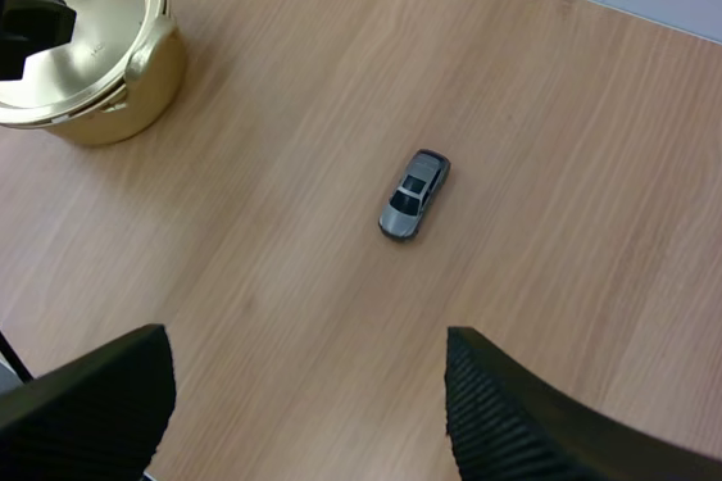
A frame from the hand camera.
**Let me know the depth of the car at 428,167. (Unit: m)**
0.332 m.

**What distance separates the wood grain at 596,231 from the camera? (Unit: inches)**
12.8 in.

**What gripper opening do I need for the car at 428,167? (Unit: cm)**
2.5 cm.

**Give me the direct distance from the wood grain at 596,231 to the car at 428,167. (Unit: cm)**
11.8 cm.

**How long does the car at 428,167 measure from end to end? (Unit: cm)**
6.5 cm.

